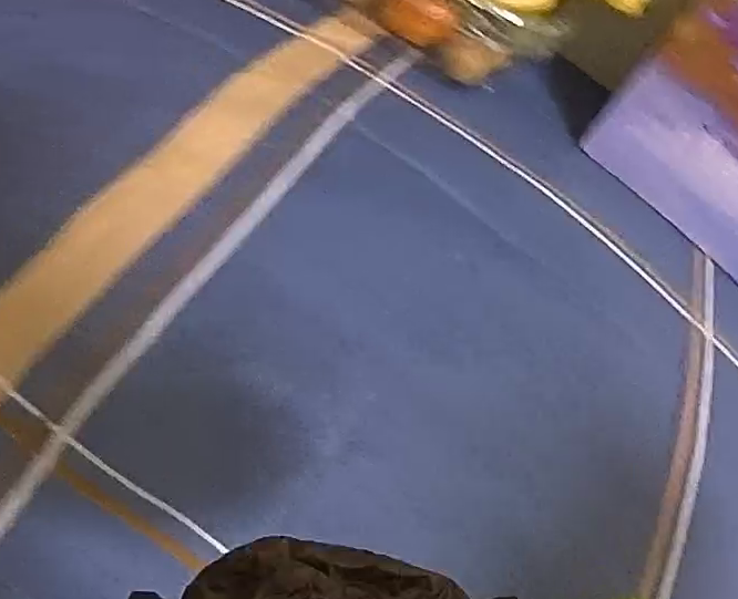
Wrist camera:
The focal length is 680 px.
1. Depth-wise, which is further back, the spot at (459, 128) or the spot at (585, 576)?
The spot at (459, 128)
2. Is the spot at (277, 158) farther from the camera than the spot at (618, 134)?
No
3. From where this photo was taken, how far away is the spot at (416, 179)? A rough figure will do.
About 28 cm
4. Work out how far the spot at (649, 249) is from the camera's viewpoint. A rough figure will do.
About 33 cm
